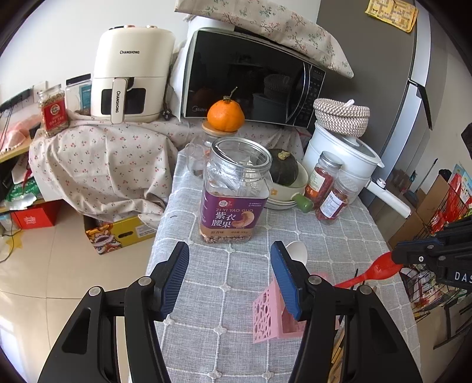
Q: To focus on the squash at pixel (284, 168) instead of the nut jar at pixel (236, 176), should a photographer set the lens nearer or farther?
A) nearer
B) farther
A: B
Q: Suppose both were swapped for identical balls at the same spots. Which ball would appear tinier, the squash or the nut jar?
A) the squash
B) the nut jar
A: A
